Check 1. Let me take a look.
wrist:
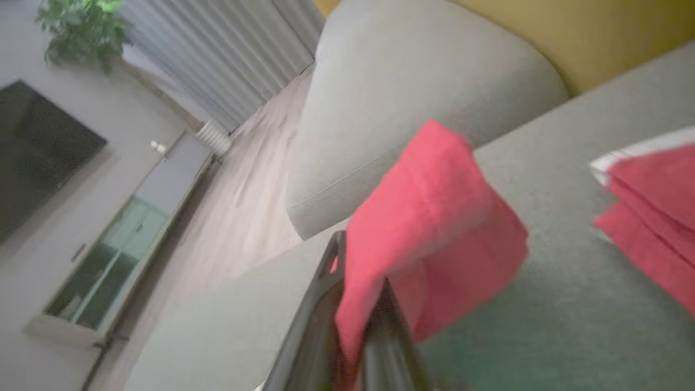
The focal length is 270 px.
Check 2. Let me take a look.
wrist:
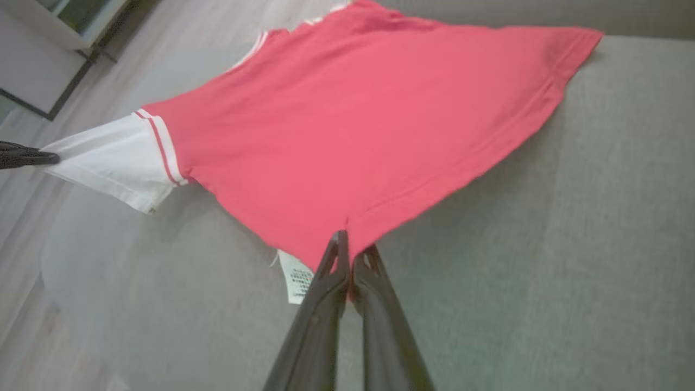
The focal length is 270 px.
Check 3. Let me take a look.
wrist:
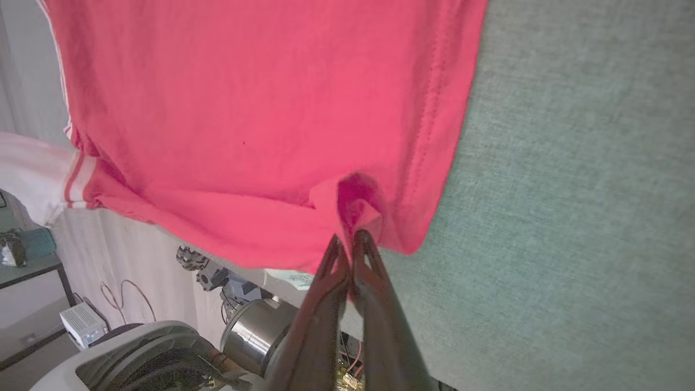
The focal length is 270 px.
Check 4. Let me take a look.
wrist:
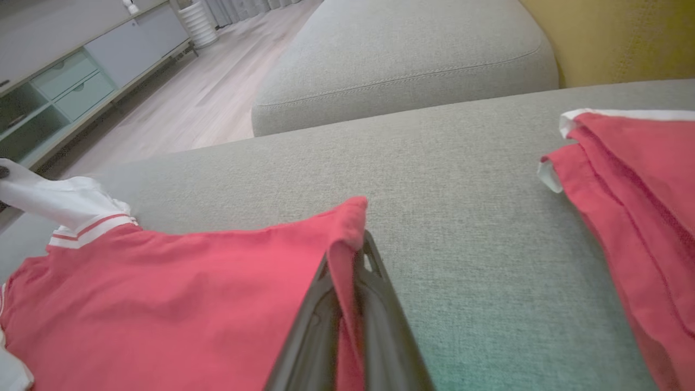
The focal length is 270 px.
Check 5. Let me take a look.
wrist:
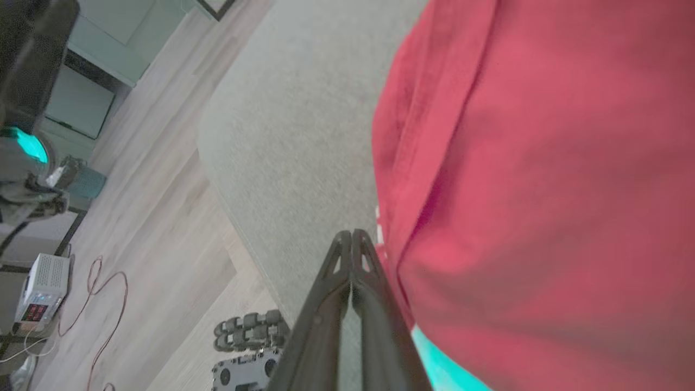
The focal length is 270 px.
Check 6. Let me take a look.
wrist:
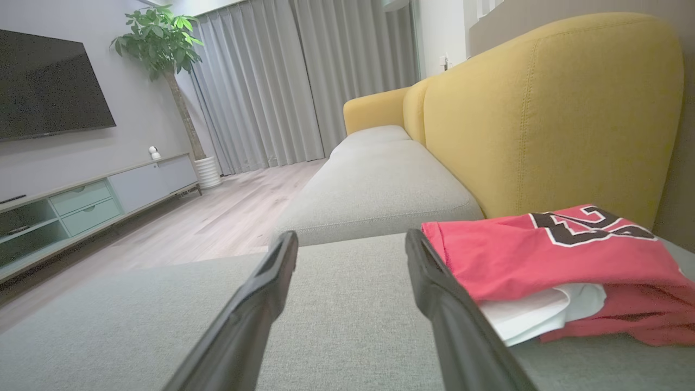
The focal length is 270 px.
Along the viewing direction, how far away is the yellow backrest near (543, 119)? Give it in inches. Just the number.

18.5

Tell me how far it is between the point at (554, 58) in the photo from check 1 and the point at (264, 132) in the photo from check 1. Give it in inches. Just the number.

101.6

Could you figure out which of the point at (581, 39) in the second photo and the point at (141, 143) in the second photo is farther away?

point at (141, 143) in the second photo

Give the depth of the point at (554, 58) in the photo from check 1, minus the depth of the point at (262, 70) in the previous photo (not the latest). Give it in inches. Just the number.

4.1

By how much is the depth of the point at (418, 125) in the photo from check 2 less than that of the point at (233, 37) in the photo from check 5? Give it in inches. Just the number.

48.0

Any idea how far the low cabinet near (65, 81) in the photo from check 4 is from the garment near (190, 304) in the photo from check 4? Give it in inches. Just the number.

92.3

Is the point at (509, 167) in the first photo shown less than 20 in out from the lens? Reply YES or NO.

YES

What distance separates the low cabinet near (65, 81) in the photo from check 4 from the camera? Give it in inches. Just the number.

61.6

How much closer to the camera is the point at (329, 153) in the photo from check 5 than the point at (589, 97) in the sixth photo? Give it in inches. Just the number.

10.3

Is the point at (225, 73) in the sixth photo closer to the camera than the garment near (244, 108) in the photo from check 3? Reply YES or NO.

NO

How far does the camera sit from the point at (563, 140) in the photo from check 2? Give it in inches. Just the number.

7.9

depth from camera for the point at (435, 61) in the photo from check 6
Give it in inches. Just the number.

94.0

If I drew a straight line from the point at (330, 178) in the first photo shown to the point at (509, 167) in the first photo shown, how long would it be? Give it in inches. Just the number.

13.3

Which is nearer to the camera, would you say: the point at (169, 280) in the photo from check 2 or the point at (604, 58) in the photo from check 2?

point at (604, 58) in the photo from check 2

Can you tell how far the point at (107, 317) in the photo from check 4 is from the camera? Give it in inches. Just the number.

7.3

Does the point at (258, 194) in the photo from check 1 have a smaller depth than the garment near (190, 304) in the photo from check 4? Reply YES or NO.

NO

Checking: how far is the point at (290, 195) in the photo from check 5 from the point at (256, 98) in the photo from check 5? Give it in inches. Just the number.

5.7

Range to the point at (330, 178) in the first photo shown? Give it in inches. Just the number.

20.8

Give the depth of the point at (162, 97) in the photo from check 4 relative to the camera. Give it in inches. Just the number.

78.7

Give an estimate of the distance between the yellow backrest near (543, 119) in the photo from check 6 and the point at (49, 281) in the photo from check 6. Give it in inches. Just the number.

99.8

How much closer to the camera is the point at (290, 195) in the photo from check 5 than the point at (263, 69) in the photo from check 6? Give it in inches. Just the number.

130.2

